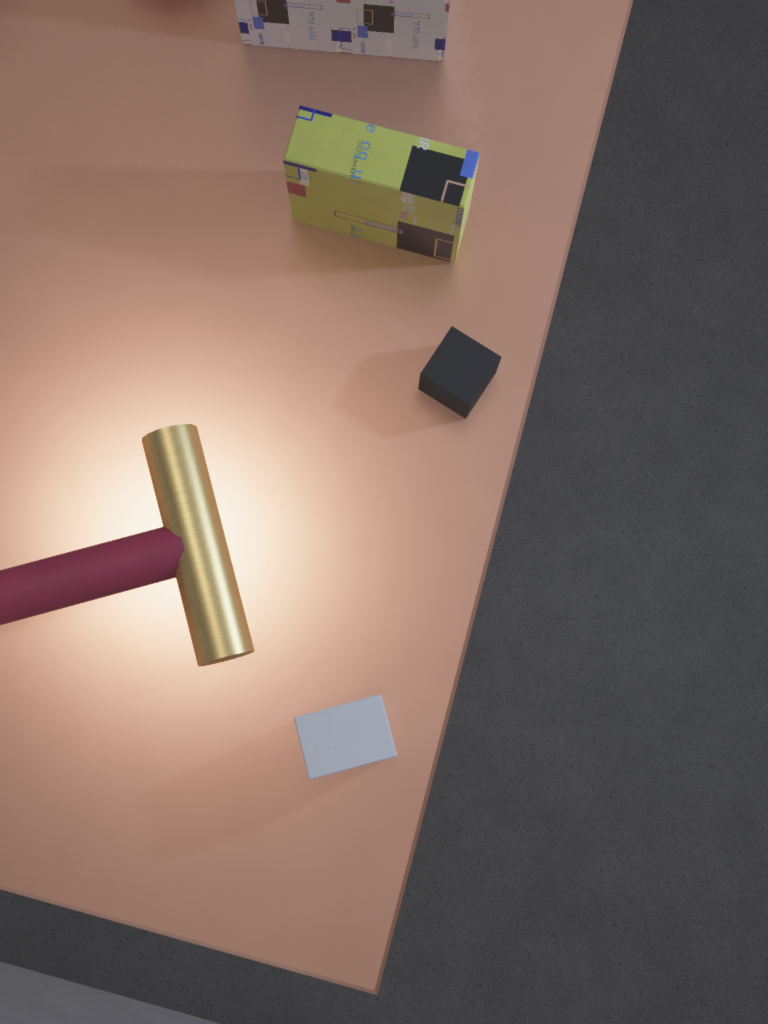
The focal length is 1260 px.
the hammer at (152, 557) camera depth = 0.58 m
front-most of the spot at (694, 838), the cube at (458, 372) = The cube at (458, 372)
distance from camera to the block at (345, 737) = 0.55 m
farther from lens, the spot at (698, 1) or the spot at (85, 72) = The spot at (698, 1)
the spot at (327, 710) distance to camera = 0.55 m
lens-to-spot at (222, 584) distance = 0.57 m
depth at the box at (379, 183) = 0.56 m
